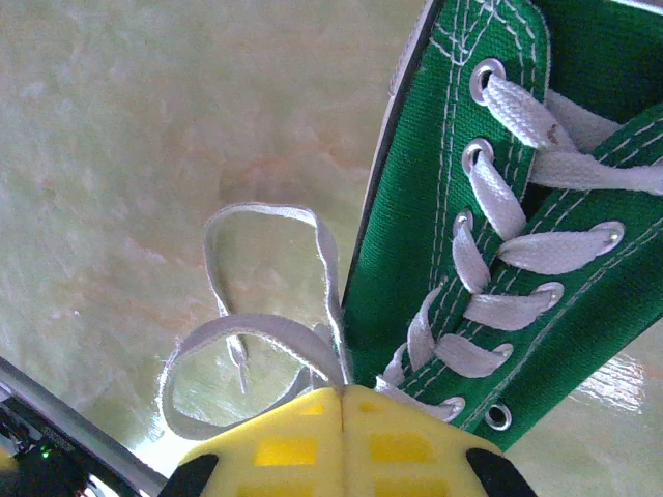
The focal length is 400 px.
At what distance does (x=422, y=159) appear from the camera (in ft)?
0.35

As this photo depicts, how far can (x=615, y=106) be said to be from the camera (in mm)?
75

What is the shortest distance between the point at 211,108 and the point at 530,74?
134 millimetres

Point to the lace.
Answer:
(259,331)

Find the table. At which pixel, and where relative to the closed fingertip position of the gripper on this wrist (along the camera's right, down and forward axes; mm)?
[155,124], offset (-88, -97, 100)

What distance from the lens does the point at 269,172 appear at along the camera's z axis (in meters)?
0.17

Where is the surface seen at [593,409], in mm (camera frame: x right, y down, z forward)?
(87, 54, 134)

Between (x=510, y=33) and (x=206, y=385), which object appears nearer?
(x=510, y=33)

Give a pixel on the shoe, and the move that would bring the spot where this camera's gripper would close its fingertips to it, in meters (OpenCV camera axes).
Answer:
(415,259), offset (0.022, -0.034, 0.023)

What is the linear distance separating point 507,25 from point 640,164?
0.124 ft

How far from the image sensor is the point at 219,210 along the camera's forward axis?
0.19 meters

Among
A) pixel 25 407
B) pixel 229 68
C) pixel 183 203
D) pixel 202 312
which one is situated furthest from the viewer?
pixel 25 407

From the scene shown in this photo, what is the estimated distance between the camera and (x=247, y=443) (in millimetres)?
67

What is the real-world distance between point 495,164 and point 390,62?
62 millimetres

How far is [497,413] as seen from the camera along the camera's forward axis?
117 mm

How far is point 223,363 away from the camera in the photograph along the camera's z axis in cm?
22.6

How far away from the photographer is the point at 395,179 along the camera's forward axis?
112 mm

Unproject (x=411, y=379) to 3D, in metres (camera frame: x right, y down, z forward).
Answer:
(0.018, 0.031, 0.094)

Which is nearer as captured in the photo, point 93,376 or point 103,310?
point 103,310

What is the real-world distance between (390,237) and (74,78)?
20.2 centimetres
